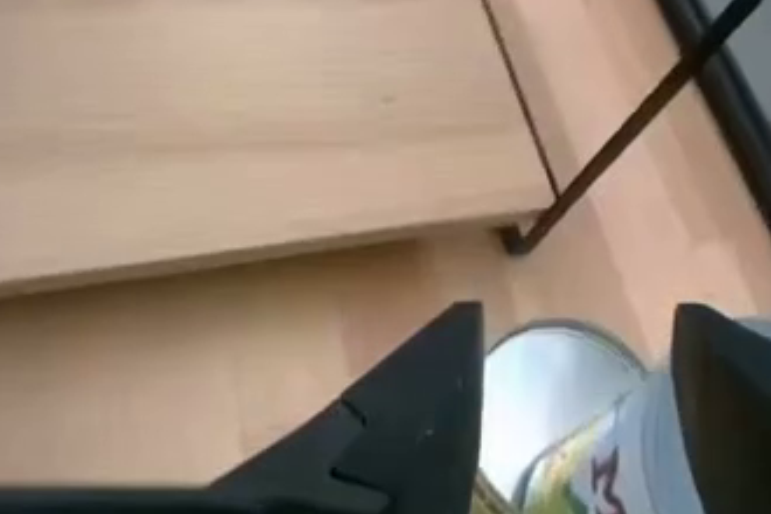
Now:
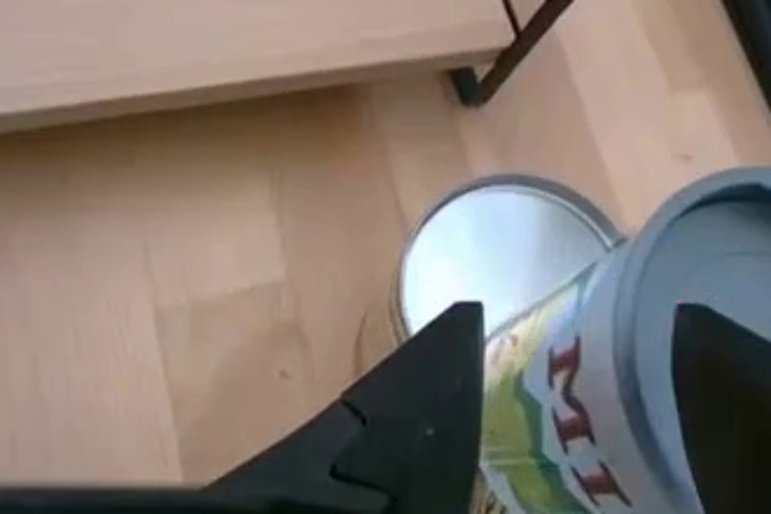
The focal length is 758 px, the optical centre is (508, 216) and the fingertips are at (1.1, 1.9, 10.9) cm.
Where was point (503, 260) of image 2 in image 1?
[550, 392]
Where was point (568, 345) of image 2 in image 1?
[608, 454]
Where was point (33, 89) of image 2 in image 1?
[156, 243]
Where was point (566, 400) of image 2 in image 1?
[607, 499]
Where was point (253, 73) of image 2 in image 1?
[329, 230]
